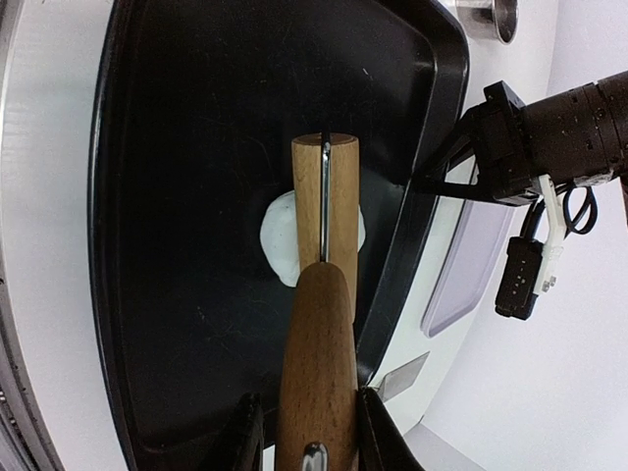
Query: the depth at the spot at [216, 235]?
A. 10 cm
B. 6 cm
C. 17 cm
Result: C
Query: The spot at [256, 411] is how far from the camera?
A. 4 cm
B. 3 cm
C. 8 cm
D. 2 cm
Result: C
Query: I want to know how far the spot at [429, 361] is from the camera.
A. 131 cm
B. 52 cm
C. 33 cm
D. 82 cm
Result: B
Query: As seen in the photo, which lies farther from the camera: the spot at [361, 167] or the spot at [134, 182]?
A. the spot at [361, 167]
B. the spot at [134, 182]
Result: A
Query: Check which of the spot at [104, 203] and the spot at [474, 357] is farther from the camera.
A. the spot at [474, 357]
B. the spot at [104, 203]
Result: A
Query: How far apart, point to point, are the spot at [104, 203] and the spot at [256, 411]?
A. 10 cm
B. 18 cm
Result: A
